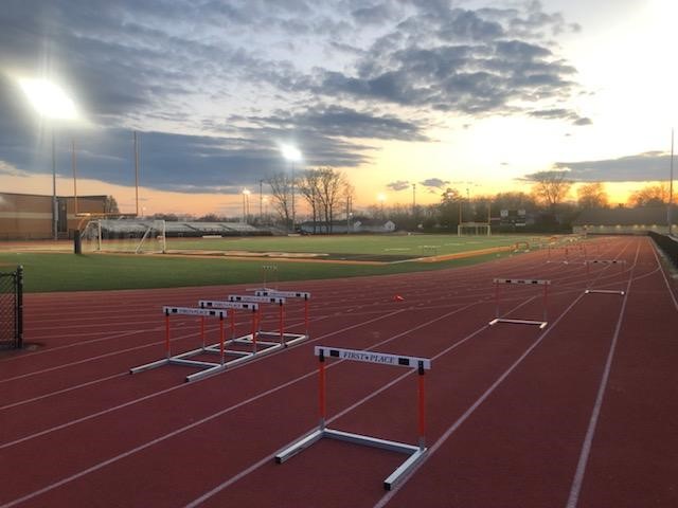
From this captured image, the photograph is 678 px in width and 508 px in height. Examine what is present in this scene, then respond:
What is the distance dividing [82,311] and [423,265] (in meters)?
18.0

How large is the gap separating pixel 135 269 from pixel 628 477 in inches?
954

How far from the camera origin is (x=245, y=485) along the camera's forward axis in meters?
4.53

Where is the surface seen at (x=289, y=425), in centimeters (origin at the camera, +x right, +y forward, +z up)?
(-53, 585, -185)

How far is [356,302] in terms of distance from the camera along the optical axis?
14.9m

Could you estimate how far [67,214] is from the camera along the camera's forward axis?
77875 millimetres

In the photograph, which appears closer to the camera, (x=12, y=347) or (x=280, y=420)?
(x=280, y=420)

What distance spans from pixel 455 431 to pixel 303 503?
2.13 m

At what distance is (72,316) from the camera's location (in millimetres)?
12680

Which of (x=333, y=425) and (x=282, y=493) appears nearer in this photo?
(x=282, y=493)

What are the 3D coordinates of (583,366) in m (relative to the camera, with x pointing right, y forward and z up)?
(3.75, 8.34, -1.73)

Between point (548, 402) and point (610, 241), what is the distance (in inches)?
2547

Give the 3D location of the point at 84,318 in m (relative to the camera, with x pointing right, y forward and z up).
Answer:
(-5.89, 12.56, -1.48)

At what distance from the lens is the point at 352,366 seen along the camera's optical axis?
8.31m

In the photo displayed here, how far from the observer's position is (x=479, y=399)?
6746 mm

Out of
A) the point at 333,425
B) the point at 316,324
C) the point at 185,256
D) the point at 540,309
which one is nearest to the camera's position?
the point at 333,425

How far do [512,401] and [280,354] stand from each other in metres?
3.99

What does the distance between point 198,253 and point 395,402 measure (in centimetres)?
3317

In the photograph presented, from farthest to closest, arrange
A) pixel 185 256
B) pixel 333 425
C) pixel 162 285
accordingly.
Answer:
pixel 185 256 > pixel 162 285 > pixel 333 425

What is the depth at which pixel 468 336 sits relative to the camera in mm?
10570

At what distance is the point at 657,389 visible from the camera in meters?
7.19

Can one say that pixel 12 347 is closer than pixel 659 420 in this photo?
No

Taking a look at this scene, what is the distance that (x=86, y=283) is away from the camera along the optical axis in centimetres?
1962
